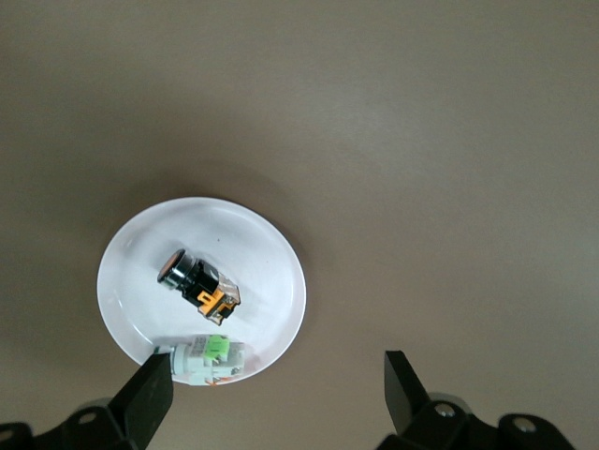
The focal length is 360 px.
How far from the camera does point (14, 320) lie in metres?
0.334

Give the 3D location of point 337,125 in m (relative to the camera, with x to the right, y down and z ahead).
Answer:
(0.030, -0.086, 0.308)

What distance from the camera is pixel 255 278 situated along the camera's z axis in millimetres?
338

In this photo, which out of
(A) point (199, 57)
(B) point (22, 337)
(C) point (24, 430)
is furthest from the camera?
(B) point (22, 337)

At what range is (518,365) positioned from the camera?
38.8 centimetres

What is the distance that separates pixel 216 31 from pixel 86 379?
0.346m

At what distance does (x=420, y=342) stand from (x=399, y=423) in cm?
26.8

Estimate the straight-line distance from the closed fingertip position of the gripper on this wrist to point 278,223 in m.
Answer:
0.176

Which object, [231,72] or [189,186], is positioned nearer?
[231,72]

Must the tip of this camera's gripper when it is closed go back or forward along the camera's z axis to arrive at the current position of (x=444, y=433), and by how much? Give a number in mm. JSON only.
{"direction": "back", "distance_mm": 71}

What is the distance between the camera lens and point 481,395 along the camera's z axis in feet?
1.298

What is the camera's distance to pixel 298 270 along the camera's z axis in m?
0.329

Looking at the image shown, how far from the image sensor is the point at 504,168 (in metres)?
0.328

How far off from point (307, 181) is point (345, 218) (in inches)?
1.95

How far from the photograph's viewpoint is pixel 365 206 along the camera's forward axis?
32.9cm

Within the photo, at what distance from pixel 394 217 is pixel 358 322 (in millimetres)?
111

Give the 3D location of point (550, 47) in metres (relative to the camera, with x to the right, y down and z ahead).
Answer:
(0.210, -0.151, 0.302)

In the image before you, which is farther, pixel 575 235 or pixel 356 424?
pixel 356 424

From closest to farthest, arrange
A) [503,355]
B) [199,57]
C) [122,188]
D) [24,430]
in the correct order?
[24,430], [199,57], [122,188], [503,355]

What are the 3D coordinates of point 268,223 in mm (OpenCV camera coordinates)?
(-29, -3, 314)

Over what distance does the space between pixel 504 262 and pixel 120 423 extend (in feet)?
1.158

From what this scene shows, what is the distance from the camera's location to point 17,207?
0.308 meters

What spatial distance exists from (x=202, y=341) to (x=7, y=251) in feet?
0.620

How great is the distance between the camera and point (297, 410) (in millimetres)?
384

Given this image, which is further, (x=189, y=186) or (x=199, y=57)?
(x=189, y=186)

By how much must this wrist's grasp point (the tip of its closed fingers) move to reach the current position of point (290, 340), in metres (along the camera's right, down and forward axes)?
(0.000, 0.048, 0.179)

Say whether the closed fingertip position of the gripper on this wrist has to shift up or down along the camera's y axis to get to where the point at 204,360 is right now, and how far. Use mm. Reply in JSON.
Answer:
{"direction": "down", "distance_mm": 60}
